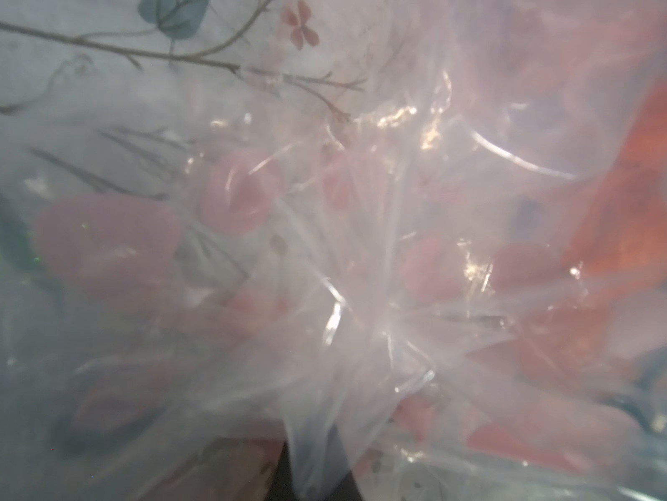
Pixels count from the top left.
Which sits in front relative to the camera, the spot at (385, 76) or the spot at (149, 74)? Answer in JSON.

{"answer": "spot at (149, 74)"}

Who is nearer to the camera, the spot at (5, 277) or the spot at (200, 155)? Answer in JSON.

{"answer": "spot at (5, 277)"}

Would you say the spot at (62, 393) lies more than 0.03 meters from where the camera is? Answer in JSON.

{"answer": true}

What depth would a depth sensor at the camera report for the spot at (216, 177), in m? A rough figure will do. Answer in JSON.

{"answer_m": 0.08}

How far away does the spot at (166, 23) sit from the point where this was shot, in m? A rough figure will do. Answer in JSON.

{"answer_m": 0.07}

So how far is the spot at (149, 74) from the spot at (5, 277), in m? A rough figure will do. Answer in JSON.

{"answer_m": 0.06}

